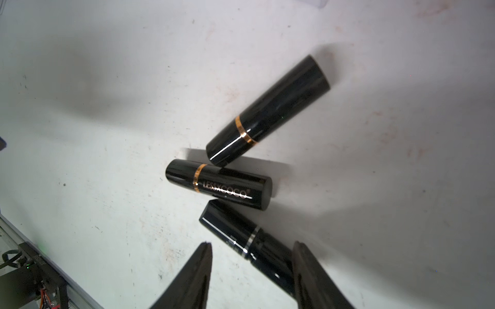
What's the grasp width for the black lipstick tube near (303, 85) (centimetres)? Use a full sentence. Width-wise, the black lipstick tube near (303, 85) comes in at 1.8 cm.
